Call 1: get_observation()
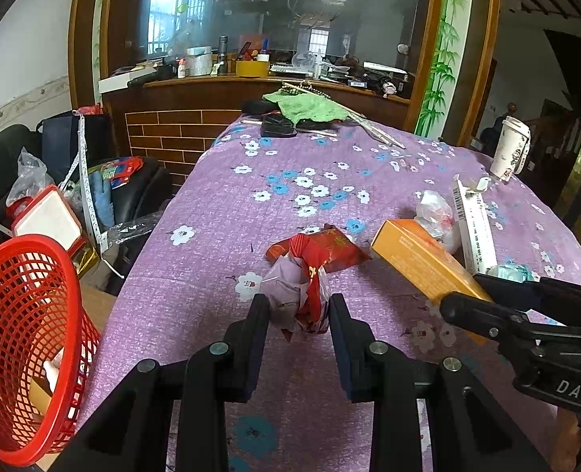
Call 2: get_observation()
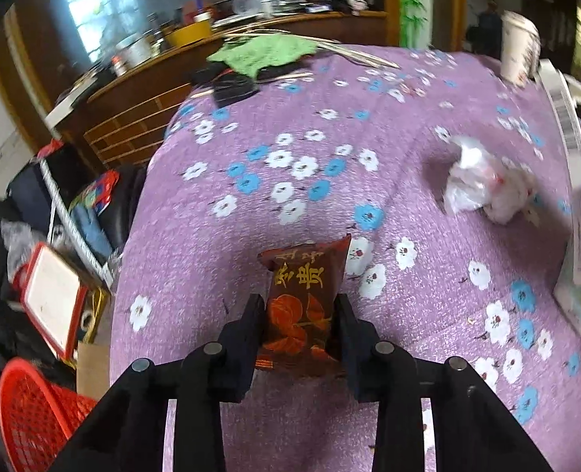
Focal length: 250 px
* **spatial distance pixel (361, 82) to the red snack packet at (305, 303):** 33.0 centimeters
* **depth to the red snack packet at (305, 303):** 10.1 centimeters
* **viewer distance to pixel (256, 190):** 19.3 centimeters
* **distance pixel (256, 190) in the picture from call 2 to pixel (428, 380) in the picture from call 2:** 17.1 centimeters
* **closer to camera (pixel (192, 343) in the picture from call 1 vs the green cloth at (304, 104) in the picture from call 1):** pixel (192, 343) in the picture from call 1
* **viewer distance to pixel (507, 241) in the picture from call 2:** 13.0 centimeters
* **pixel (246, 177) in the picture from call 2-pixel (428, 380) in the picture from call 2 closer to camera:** pixel (428, 380) in the picture from call 2
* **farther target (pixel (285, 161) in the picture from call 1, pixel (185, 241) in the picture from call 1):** pixel (285, 161) in the picture from call 1
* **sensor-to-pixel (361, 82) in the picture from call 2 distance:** 29.6 centimeters
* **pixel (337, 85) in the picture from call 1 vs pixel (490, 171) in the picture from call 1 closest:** pixel (490, 171) in the picture from call 1
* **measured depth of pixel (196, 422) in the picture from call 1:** 4.6 centimeters
